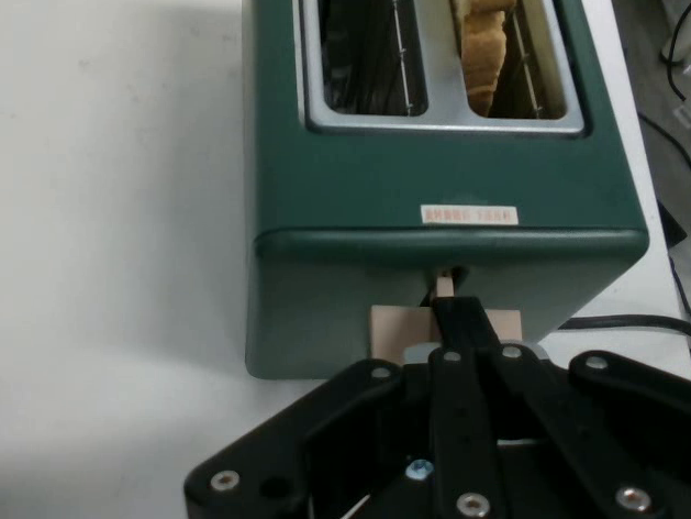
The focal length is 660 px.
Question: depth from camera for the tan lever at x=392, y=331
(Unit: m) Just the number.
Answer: 0.205

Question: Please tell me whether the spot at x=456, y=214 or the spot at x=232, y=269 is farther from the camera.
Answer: spot at x=232, y=269

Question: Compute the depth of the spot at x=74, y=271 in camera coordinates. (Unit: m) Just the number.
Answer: 0.357

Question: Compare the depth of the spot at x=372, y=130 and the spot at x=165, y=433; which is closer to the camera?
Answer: spot at x=372, y=130

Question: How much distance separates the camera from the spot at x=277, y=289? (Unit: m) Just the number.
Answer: 0.226

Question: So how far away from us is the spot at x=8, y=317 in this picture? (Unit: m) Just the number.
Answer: 0.342

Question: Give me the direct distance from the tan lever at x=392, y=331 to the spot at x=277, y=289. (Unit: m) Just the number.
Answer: 0.045

